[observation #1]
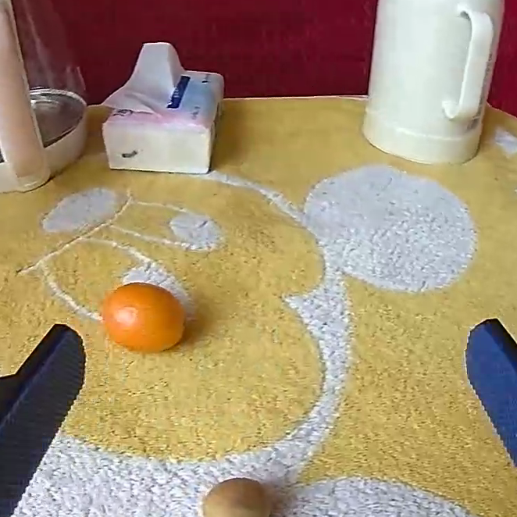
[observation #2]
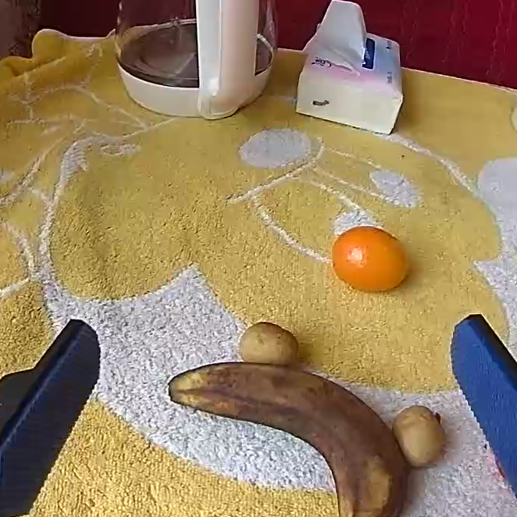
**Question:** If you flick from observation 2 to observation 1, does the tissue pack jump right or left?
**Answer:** left

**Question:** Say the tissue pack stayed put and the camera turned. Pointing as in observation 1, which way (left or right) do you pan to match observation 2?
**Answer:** left

